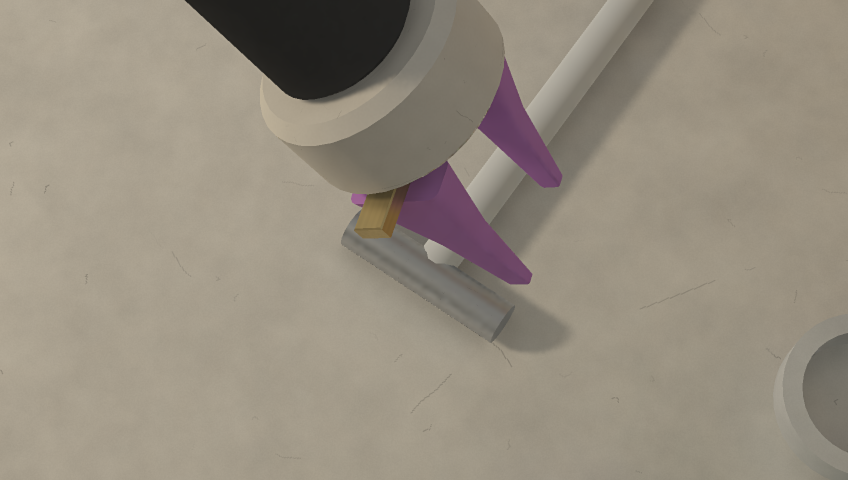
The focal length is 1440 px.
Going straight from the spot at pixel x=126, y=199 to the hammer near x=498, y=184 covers 0.234 metres.
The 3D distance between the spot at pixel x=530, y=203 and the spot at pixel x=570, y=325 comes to 0.083 metres.
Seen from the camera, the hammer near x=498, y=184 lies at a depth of 0.884 metres.
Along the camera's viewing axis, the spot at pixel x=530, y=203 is 0.907 metres out.
